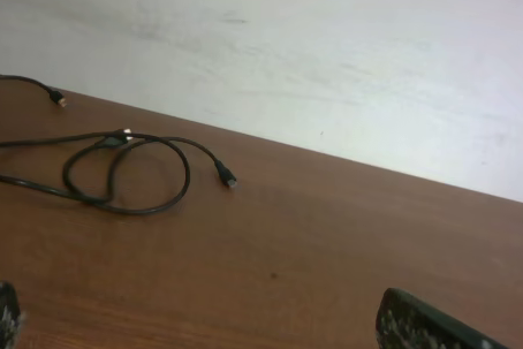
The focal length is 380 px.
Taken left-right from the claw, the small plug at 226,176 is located 2.5 centimetres right.
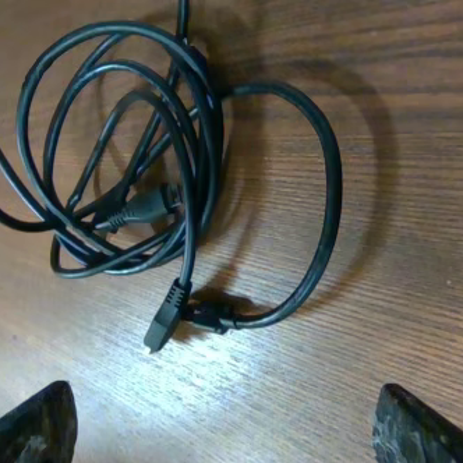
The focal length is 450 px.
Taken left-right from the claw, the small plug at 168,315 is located 2.9 centimetres left.
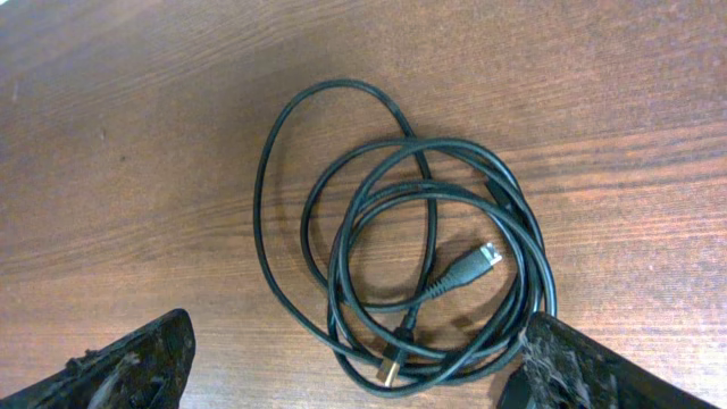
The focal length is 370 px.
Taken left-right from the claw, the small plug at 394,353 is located 1.9 centimetres right.
